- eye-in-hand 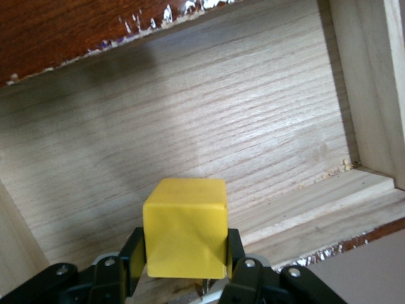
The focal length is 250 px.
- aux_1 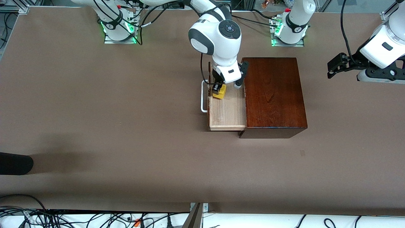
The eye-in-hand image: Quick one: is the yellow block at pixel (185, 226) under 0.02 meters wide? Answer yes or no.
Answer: No
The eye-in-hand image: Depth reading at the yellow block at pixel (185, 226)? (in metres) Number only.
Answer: 0.137
